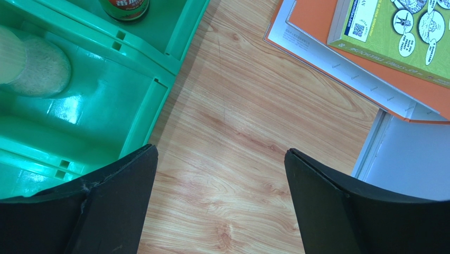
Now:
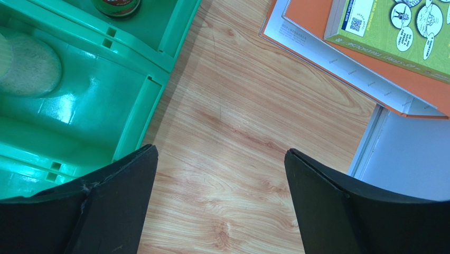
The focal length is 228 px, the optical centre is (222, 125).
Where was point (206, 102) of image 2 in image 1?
[211, 105]
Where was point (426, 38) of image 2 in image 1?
[428, 44]
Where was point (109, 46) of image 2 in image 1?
[118, 48]
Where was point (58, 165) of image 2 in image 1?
[67, 163]
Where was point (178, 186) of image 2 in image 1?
[181, 187]
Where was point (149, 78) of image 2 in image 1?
[155, 80]
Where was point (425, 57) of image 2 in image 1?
[428, 63]
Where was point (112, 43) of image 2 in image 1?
[121, 45]
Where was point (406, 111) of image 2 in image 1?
[409, 116]
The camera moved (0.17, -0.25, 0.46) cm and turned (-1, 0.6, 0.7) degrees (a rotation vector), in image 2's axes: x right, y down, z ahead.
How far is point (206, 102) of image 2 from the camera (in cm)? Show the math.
Match in image 1: (211, 105)
Lens distortion: small
Corrected for the turn = (211, 105) rotated by (1, -0.6, -0.7) degrees = (208, 101)
Shift in x = 208 − 206 = 2 px, too small to triangulate
Depth by eye ≈ 29.5 cm
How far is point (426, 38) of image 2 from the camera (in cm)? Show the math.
Match in image 1: (428, 44)
Lens distortion: small
Corrected for the turn = (428, 44) rotated by (1, -0.6, -0.7) degrees = (424, 38)
Shift in x = 424 − 426 = -2 px, too small to triangulate
Depth by eye ≈ 25.9 cm
